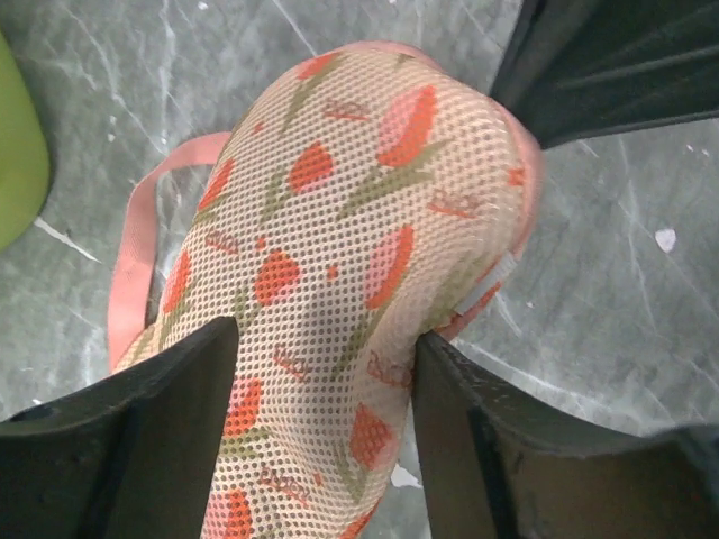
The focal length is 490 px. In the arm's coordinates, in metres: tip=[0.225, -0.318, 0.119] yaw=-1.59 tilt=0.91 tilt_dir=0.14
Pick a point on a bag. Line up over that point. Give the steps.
Bag: pixel (364, 219)
Spot straight below the gripper: (333, 324)
Error right in the picture ≈ 0.011 m
Error up in the picture ≈ 0.036 m
Picture right, in the arm's axes = (cos(yaw), sin(yaw)) = (cos(-1.59), sin(-1.59)) = (-0.019, -1.000)
Picture up, in the arm's axes = (-sin(yaw), cos(yaw)) = (1.000, -0.019)
Move = error right × picture right + error up × picture up = 0.011 × (-0.019, -1.000) + 0.036 × (1.000, -0.019) = (0.036, -0.012) m
Goal = tip + move = (0.225, -0.318) + (0.036, -0.012) = (0.261, -0.330) m
Distance to move = √(0.036² + (-0.012)²) = 0.038 m
Lined up already (within 0.02 m)? 0.038 ≥ 0.02, so no
